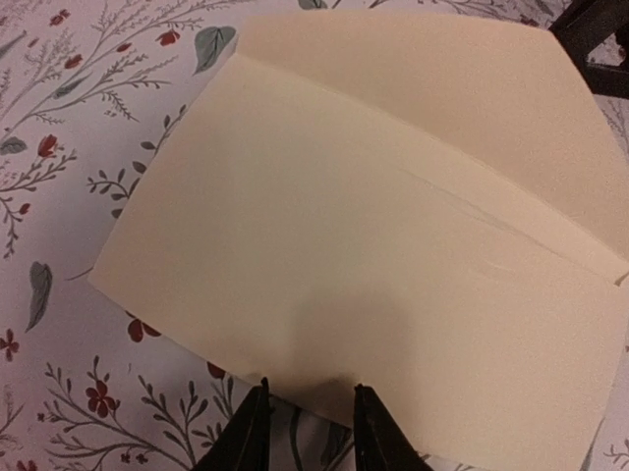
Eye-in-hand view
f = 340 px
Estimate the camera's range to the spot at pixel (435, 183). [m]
0.122 meters
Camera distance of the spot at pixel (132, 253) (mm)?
106 millimeters
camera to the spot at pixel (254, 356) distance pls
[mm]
100 millimeters
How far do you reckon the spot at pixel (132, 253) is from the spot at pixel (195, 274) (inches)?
1.0 inches
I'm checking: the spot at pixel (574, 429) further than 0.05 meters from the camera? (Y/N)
Y
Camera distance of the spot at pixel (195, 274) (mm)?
106 millimeters
